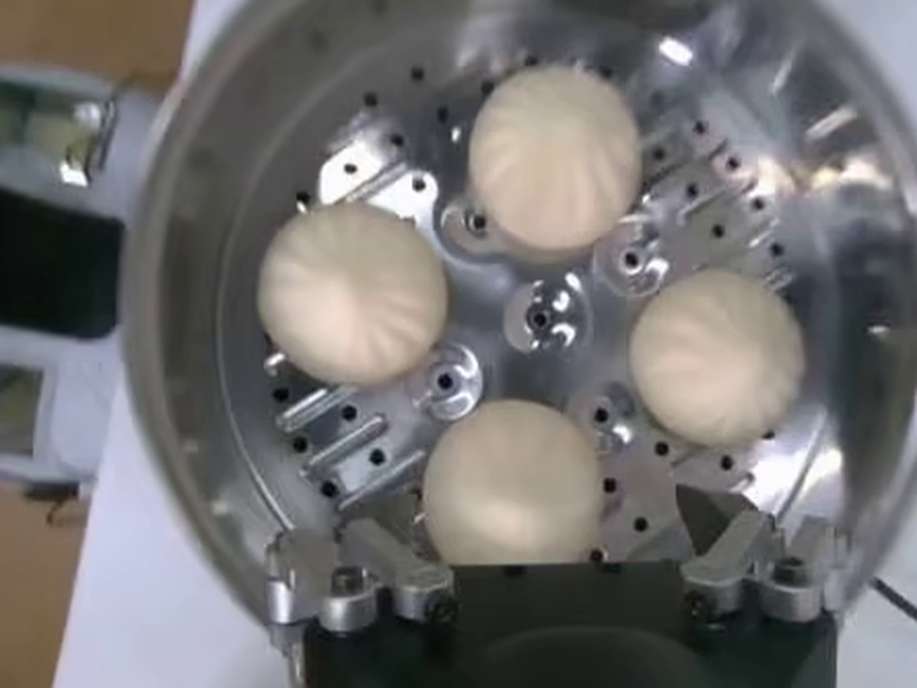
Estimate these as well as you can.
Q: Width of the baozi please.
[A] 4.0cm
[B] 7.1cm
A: B
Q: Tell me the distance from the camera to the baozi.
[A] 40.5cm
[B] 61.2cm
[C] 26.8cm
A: C
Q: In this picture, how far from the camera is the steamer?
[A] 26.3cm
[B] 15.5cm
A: A
